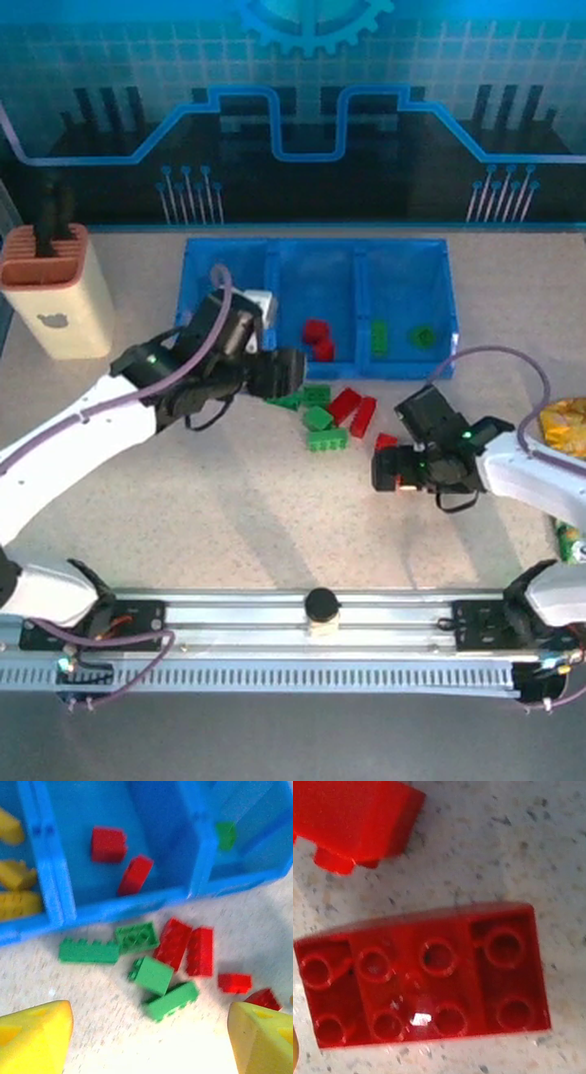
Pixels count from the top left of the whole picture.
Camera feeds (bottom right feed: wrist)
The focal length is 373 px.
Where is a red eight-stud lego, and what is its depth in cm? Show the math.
Pixel: (422, 973)
Edge pixels: (306, 995), (541, 964)
Size in the image = sqrt((541 - 306)^2 + (995 - 964)^2) = 237 px
Actual size: about 6.1 cm
Distance from the camera = focal length * actual size / size in the image = 373 * 6.1 / 237 = 9.6 cm
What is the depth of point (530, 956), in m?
0.088
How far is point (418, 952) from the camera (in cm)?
8.9
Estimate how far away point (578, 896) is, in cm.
10.3
